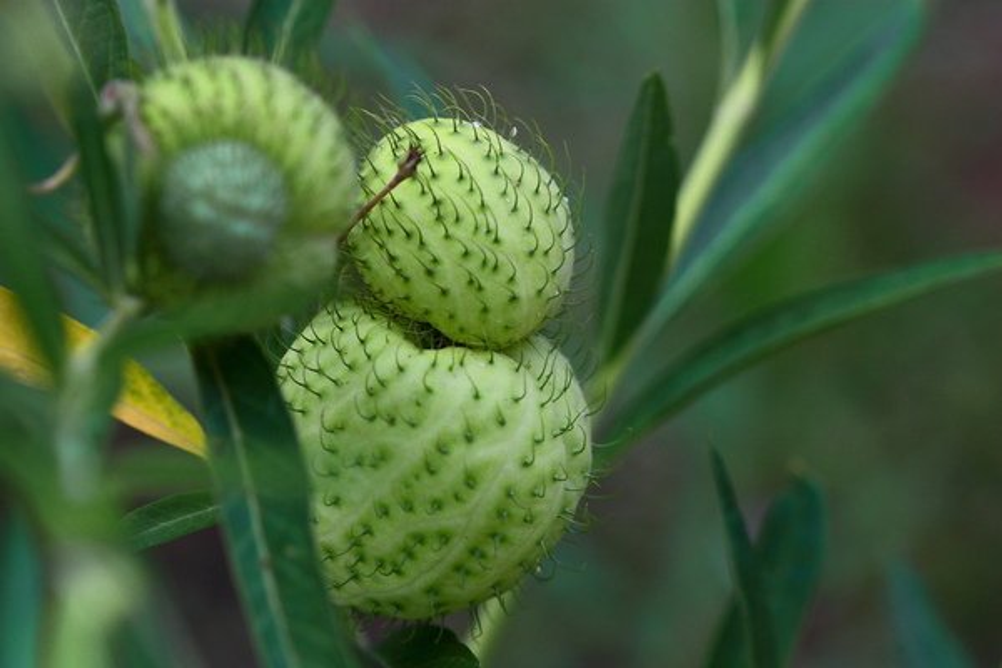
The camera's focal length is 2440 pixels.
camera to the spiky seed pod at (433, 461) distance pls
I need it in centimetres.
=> It's roughly 39.5 centimetres from the lens.
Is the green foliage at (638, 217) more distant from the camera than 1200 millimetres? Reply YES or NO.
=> NO
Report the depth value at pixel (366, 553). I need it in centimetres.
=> The depth is 40.7 centimetres.
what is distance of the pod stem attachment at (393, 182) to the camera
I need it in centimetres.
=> 40.5 centimetres from the camera.
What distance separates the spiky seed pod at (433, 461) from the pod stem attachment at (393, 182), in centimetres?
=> approx 4.7 centimetres
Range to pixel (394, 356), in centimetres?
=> Somewhere near 40.4 centimetres.
